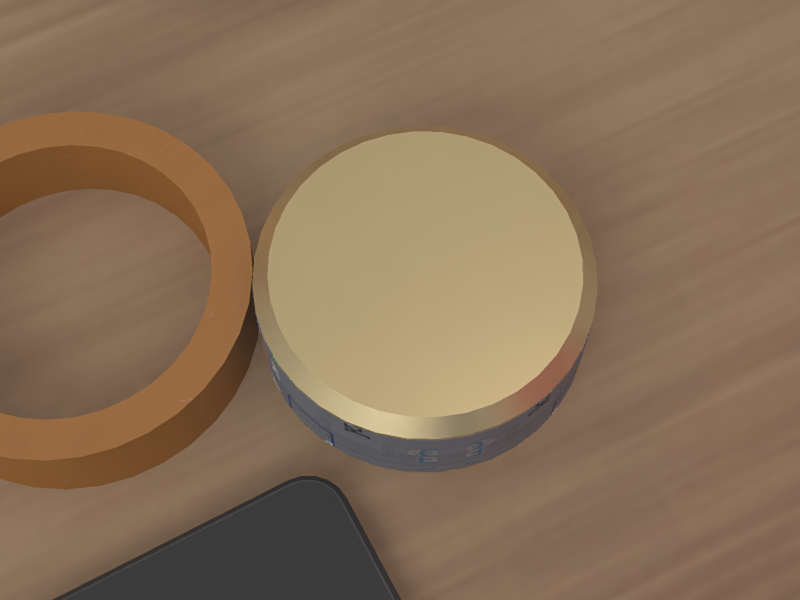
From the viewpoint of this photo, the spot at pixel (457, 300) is 34.5 cm away.
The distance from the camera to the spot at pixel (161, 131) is 37.7 cm.
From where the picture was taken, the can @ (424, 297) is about 34.6 cm away.
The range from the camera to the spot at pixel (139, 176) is 38.4 cm.
